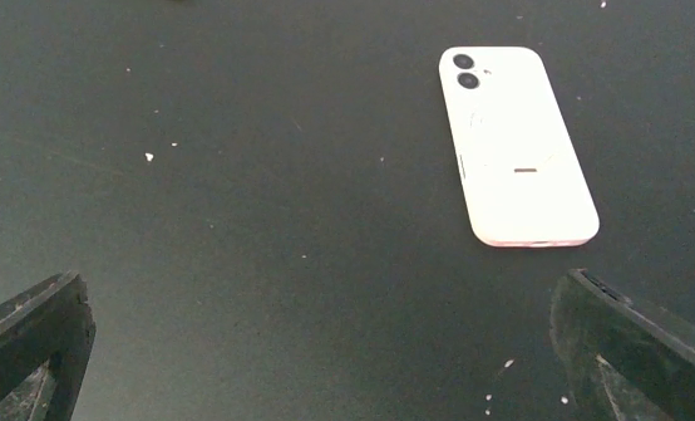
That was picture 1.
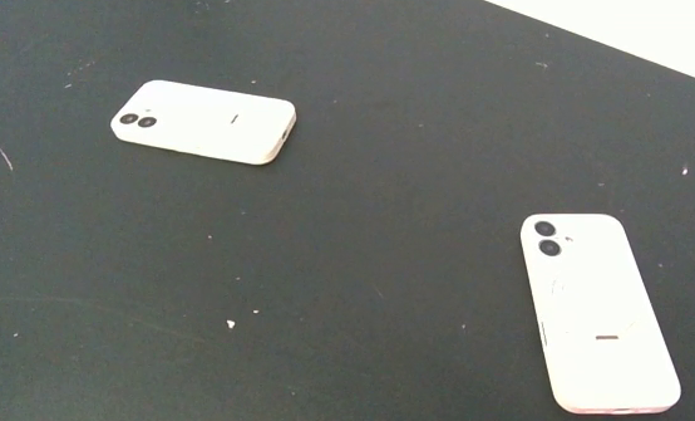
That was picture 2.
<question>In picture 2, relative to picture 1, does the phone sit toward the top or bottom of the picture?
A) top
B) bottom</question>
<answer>B</answer>
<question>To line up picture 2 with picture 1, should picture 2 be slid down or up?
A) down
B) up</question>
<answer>B</answer>
